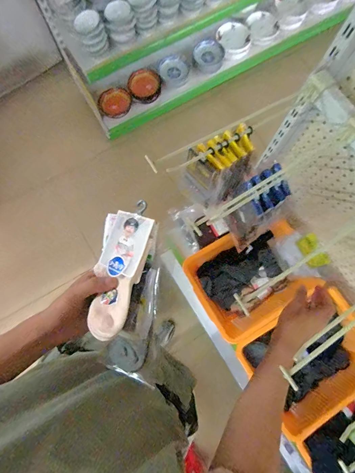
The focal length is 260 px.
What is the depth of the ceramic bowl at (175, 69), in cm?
147.9
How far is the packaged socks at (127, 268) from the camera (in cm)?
34.8
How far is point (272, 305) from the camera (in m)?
0.786
